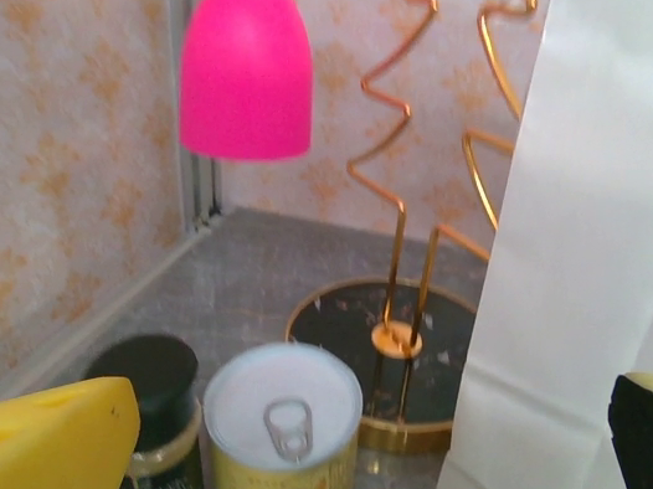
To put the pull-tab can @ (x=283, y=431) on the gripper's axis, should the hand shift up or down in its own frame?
Down.
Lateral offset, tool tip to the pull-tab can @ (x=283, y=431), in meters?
Left: 0.037 meters.
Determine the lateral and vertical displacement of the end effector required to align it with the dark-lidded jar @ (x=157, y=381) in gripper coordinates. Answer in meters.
Left: 0.078 meters, down: 0.060 meters.
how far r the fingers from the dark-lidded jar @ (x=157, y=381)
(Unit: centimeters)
11.9 centimeters.
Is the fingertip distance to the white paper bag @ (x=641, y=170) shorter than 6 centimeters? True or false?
False.
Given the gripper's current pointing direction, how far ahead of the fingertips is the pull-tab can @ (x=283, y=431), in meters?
0.085 meters.
